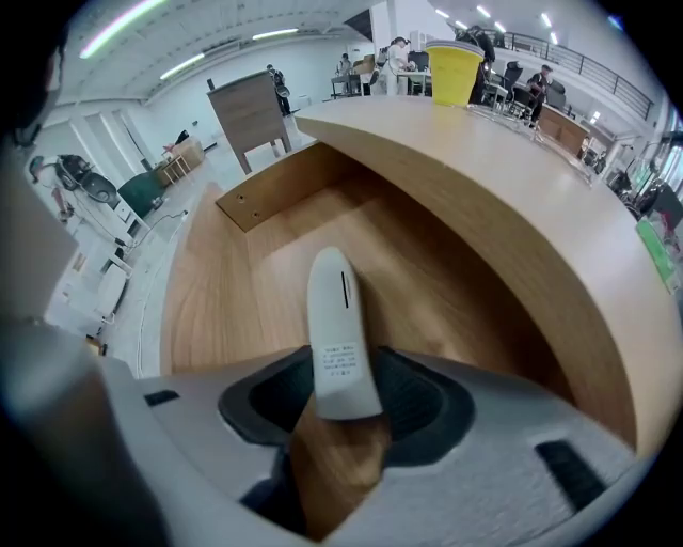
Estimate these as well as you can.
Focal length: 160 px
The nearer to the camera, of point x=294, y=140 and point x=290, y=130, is point x=294, y=140.
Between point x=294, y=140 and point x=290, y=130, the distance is 0.8 metres.
